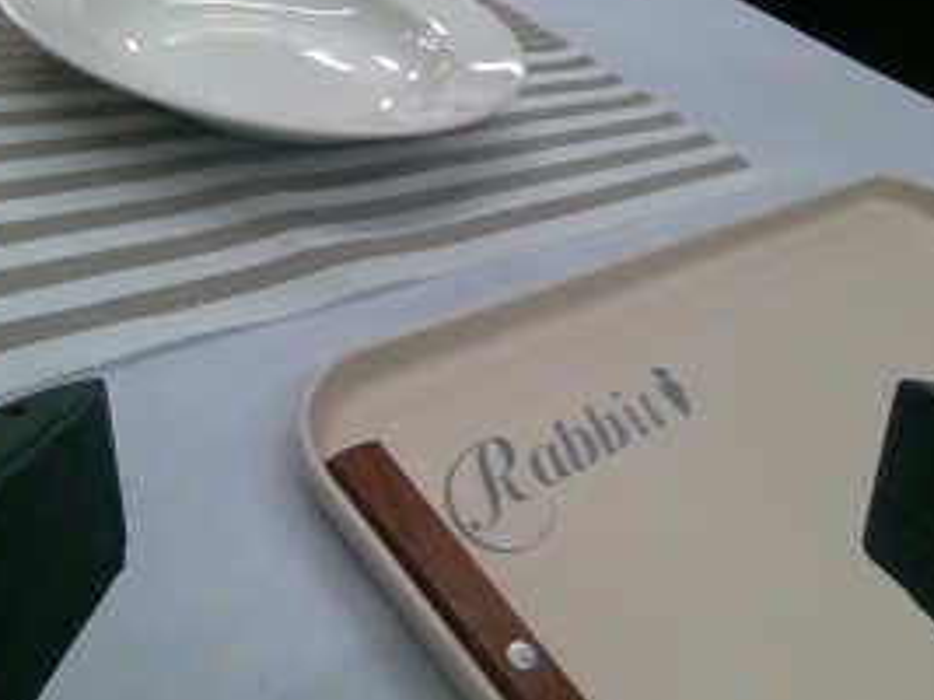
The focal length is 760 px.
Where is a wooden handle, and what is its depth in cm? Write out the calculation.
Location: (494, 638)
Edge pixels: (471, 657), (517, 619)
Apparent size = sqrt((517 - 471)^2 + (657 - 619)^2) = 60 px
True size: about 1.3 cm
Distance from the camera = focal length * true size / apparent size = 760 * 1.3 / 60 = 16.5 cm
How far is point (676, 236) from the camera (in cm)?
32.2
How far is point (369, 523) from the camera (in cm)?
17.1
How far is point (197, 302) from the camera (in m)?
0.224
